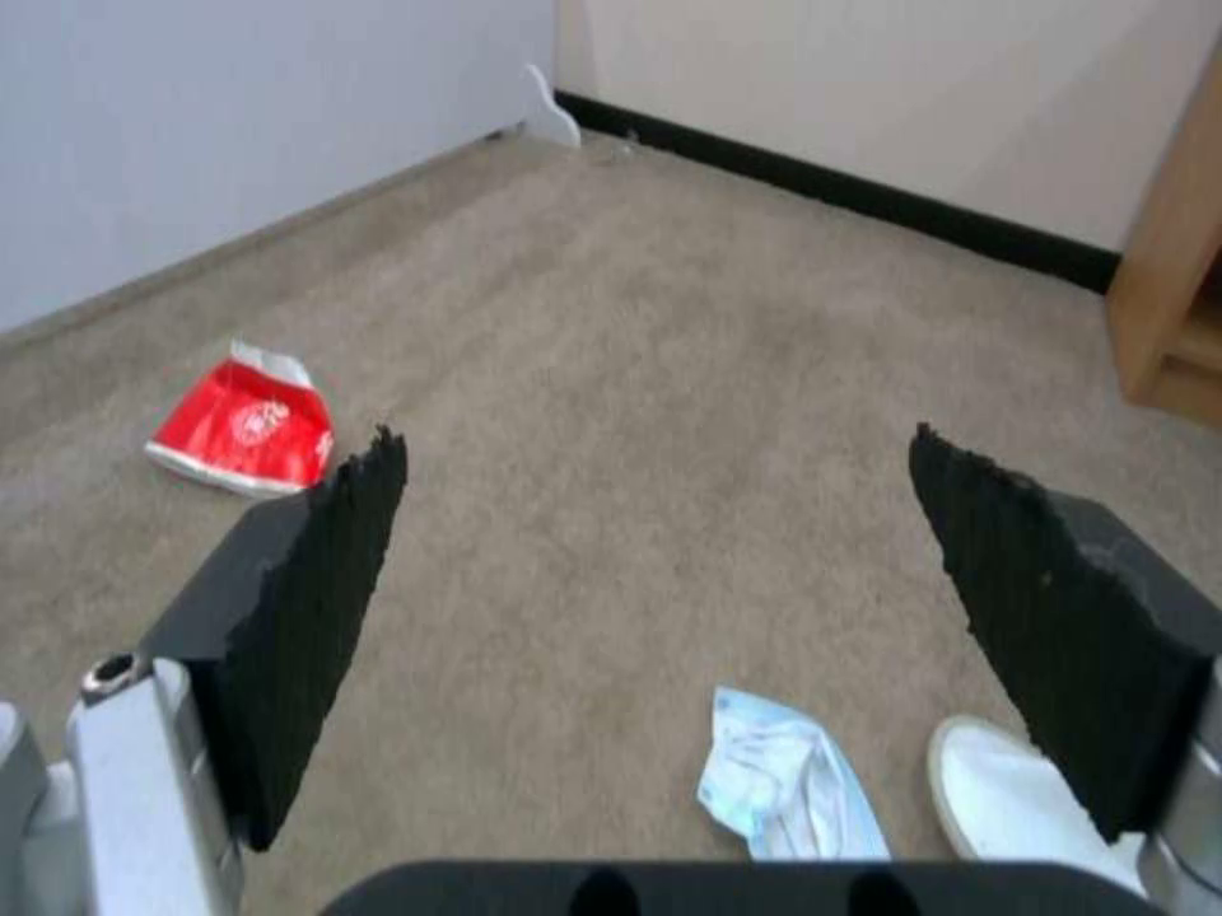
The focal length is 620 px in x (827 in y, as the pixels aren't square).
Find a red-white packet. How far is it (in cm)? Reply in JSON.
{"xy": [248, 430], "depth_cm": 58.5}
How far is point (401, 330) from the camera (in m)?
0.79
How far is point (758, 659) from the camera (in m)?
0.50
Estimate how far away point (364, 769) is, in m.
0.41
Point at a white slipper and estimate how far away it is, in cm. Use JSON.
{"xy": [1007, 805], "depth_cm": 39.8}
